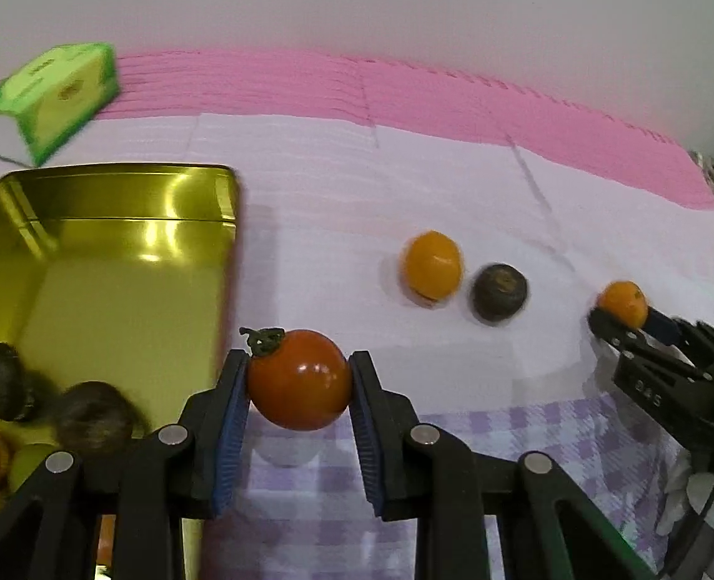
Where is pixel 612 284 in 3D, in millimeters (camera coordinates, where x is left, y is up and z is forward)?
(-194, 1, 244)

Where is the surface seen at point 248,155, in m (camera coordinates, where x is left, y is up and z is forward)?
(0.082, 0.104, 0.276)

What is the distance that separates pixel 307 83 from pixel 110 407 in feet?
1.130

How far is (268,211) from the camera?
24.7 centimetres

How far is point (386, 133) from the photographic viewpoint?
320 millimetres

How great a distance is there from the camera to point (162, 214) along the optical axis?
22.0 centimetres

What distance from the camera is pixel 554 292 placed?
0.255 metres

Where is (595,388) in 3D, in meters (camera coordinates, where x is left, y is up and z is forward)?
(-0.162, -0.067, 0.217)

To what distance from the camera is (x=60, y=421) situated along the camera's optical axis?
0.123 metres

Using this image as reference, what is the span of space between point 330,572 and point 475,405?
11.4 cm

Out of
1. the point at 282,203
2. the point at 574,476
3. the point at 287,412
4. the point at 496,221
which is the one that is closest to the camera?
the point at 287,412

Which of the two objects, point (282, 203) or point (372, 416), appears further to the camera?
point (282, 203)

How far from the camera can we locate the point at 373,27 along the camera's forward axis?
370 mm

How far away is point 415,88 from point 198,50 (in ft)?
0.855

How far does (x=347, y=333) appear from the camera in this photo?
0.690 feet

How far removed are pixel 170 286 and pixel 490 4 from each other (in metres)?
0.451

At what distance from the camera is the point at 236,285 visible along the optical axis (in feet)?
0.694

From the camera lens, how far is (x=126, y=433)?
0.459ft

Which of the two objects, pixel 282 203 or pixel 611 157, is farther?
pixel 611 157

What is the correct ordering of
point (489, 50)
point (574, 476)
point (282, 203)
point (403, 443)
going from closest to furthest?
point (403, 443), point (574, 476), point (282, 203), point (489, 50)

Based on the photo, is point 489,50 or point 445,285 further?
point 489,50

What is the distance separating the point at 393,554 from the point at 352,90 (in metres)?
0.384

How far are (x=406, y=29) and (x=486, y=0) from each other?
10.9 centimetres
